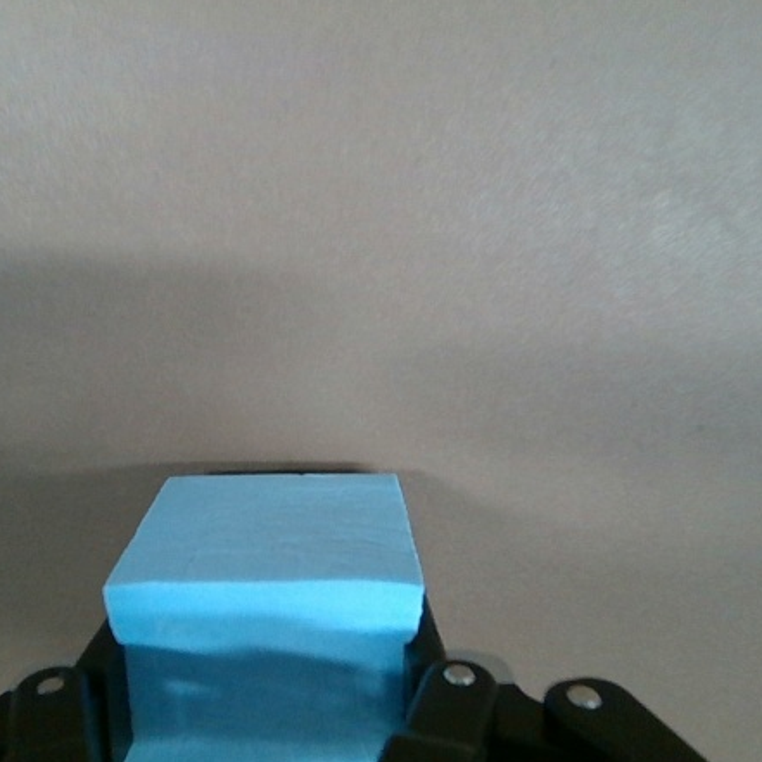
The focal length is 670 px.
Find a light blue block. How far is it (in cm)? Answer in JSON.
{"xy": [263, 595], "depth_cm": 12.4}
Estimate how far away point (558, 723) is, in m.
0.104
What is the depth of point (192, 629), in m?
0.125
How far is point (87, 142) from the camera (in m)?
0.178
